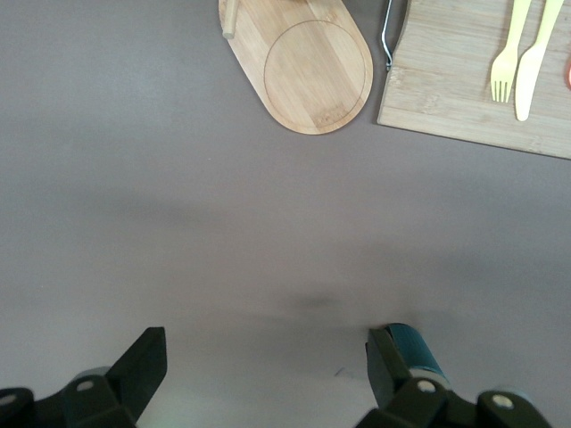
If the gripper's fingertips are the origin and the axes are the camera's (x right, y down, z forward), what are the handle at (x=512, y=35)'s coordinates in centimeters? (25.4, -26.1, 20.8)
